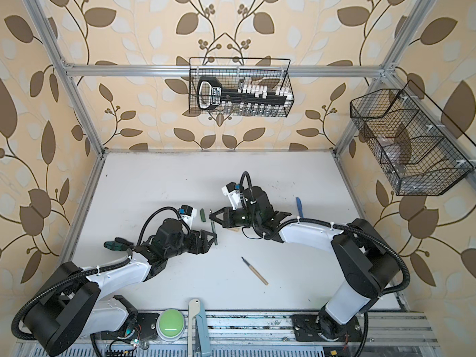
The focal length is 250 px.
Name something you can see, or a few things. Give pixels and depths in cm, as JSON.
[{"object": "beige blue handled tool", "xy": [195, 313], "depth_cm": 74.6}, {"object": "black socket holder tool", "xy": [211, 95], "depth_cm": 85.2}, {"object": "green push button", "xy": [171, 322], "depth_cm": 73.9}, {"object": "aluminium front rail", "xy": [228, 327], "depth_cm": 75.9}]
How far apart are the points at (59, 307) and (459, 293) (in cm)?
100.2
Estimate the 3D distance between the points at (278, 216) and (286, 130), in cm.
58.2
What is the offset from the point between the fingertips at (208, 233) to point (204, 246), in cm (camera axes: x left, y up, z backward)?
1.3, -1.8, 9.6
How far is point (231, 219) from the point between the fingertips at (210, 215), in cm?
10.8
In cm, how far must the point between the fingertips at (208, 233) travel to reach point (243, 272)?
18.2
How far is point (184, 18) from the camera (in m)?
0.813
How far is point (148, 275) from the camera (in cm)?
62.7
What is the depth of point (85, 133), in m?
1.144
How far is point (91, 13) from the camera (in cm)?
80.6
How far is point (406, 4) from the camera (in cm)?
78.2
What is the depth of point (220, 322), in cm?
76.0
